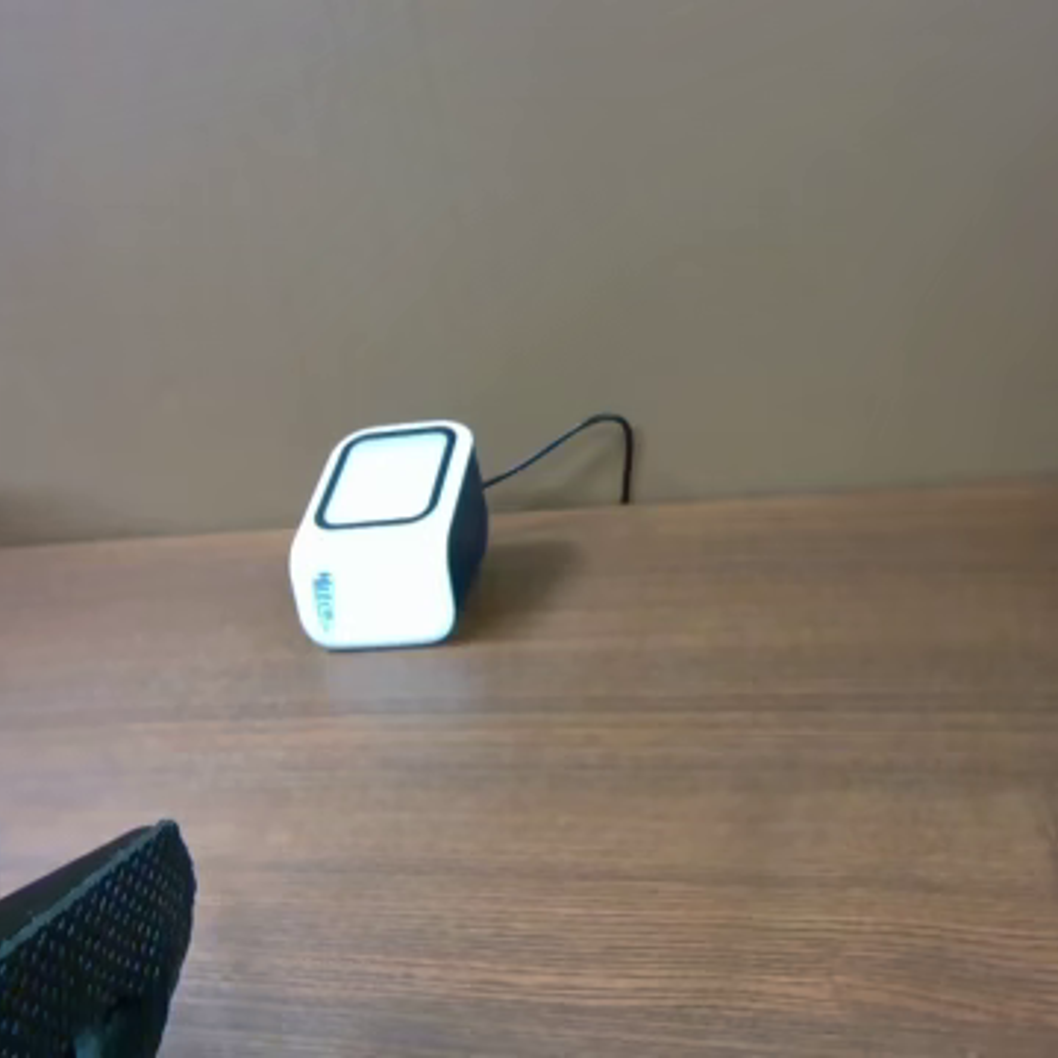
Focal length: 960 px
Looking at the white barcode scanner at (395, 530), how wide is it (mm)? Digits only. 103
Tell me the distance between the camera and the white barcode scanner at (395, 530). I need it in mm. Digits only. 503
